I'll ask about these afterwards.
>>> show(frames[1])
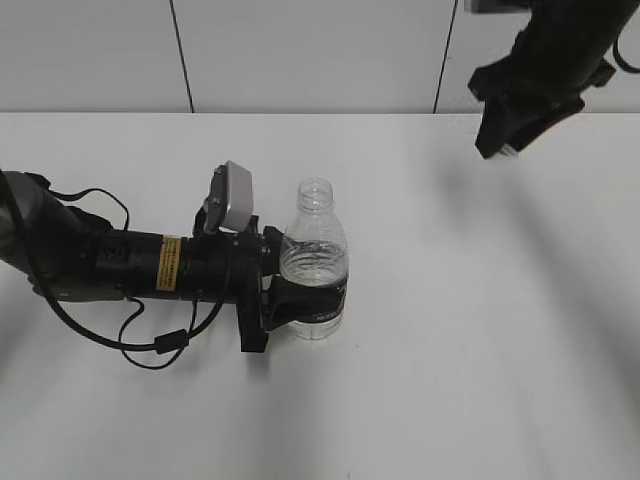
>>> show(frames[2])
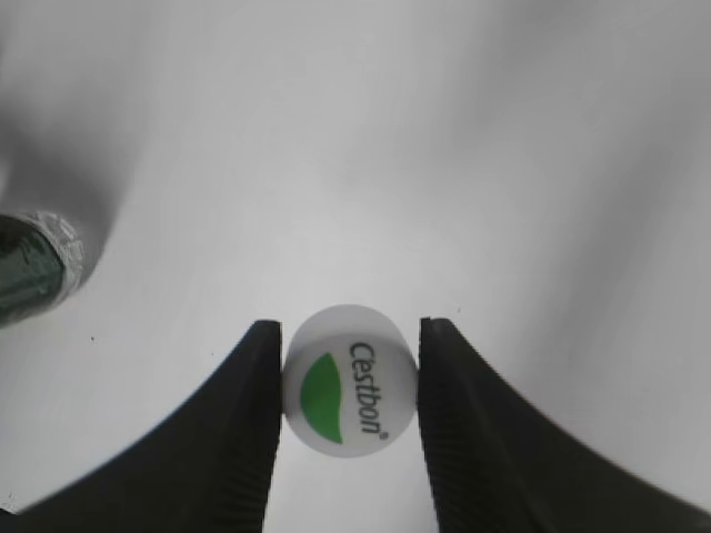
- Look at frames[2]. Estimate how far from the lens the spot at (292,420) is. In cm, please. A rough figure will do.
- About 12 cm
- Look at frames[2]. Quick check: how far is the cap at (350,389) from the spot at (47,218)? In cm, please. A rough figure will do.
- About 22 cm
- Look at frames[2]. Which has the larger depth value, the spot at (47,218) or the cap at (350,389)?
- The spot at (47,218)
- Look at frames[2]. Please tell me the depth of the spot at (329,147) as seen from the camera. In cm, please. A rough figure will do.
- About 27 cm
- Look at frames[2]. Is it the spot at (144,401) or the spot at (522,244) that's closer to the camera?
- The spot at (522,244)
